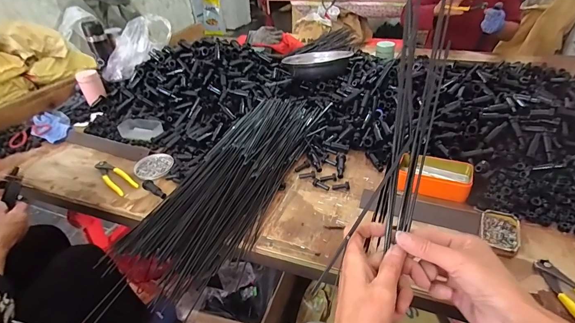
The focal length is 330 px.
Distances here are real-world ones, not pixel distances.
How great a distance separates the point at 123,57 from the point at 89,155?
15.96 inches

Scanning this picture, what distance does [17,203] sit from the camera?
707 millimetres

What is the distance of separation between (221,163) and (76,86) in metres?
0.736

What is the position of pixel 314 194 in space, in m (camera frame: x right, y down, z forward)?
(0.059, 0.070, 0.691)

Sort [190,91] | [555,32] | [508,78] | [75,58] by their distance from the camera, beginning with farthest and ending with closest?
[75,58] > [555,32] > [190,91] > [508,78]

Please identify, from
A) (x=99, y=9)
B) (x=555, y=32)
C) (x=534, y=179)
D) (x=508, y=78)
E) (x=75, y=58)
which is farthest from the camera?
(x=99, y=9)

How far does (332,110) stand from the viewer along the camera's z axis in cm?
86.3

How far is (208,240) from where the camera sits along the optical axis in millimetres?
603

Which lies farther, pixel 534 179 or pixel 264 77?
pixel 264 77

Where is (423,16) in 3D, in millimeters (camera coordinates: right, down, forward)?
(538, -569, 1274)

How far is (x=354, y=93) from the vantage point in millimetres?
871

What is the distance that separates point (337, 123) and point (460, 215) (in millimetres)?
390

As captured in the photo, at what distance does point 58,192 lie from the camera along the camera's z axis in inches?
30.80

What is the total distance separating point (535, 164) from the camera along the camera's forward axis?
2.101 feet

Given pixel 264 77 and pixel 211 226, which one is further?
pixel 264 77

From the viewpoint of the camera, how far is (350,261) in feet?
1.038

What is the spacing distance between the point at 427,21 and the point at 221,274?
4.050ft

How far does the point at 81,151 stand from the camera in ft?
3.005

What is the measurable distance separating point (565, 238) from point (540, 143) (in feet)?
0.754

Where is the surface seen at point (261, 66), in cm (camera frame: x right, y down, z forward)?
(-8.0, -30.3, 106.6)

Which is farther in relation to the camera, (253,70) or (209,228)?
(253,70)

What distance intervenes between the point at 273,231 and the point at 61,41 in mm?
1998

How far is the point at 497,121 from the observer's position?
2.313ft
